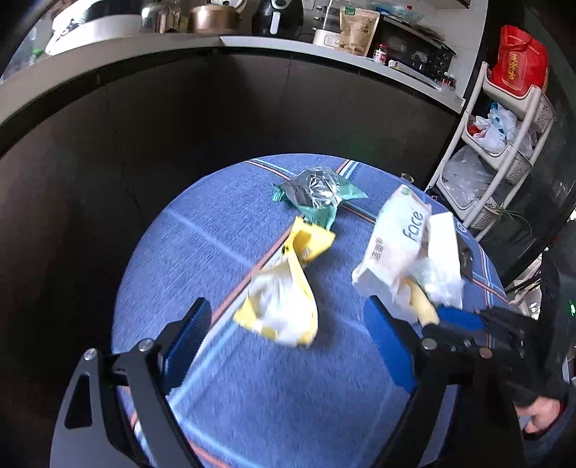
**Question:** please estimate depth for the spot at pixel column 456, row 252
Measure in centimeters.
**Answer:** 20.6 cm

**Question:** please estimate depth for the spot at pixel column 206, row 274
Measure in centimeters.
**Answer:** 20.1 cm

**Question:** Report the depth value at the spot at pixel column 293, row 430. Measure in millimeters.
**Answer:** 122 mm

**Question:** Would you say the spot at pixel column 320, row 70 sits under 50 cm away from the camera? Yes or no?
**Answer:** no

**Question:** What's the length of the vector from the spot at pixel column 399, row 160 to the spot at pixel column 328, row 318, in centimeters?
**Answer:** 113.9 cm

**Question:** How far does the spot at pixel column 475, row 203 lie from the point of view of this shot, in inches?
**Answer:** 25.6 in

